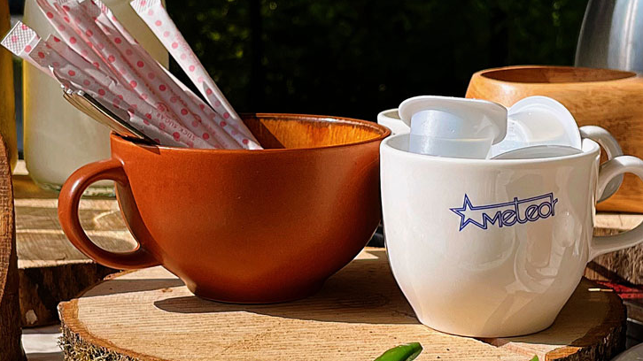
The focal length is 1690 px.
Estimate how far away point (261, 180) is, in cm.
56.6
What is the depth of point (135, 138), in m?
0.59
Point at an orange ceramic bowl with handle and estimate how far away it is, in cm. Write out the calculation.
Pixel: (242, 205)
Endpoints: (61, 223), (376, 191)
Size in pixels = sqrt((376 - 61)**2 + (223 - 191)**2) = 317 px
Physical size ~ 10.8 cm
Distance from the camera = focal length * physical size / size in pixels = 1690 * 10.8 / 317 = 57.6 cm
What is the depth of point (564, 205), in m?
0.54
